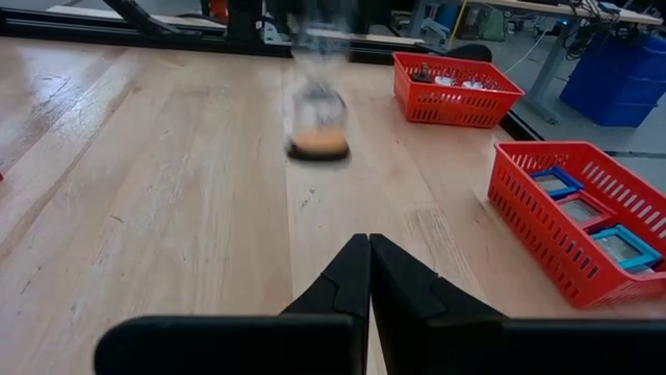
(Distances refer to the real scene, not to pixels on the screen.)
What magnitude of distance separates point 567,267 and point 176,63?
54.3 cm

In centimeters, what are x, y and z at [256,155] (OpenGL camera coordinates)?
(-8.1, 3.5, -35.0)

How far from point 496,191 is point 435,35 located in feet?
11.425

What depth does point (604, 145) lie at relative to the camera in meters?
2.294

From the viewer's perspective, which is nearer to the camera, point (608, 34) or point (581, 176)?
point (581, 176)

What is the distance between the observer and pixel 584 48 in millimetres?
2593

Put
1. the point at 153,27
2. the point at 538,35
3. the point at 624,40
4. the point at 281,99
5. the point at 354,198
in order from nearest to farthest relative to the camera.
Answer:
the point at 354,198, the point at 281,99, the point at 153,27, the point at 624,40, the point at 538,35

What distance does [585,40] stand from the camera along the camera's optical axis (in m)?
2.550

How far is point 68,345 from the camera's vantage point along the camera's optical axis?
188 mm

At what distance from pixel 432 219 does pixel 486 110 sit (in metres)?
0.214

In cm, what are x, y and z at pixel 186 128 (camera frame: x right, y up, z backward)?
(-16.3, 6.7, -37.1)

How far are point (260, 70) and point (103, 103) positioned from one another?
0.728ft

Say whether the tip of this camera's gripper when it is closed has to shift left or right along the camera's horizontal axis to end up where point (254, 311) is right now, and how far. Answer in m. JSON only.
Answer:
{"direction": "left", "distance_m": 0.062}

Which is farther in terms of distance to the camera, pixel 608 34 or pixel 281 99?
pixel 608 34

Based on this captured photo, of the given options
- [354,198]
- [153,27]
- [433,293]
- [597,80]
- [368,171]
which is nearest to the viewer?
[433,293]

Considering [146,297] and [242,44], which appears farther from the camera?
[242,44]

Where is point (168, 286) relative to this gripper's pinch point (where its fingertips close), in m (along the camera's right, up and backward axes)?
(-0.121, -0.046, -0.114)

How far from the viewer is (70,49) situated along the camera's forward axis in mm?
494

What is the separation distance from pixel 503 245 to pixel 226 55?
49.5 cm

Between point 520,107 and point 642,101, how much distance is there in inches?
32.56

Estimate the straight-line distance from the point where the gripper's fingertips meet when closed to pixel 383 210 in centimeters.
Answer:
20.1

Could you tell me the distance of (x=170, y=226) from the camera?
0.862ft

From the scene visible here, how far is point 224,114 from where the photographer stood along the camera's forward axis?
0.406m

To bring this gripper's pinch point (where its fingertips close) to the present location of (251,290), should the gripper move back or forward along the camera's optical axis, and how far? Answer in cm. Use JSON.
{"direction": "forward", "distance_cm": 12.0}

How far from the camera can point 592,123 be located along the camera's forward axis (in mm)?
2558

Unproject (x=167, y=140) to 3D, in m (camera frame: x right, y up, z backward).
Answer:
(-0.175, 0.052, -0.351)

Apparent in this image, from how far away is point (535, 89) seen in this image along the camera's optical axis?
8.891 ft
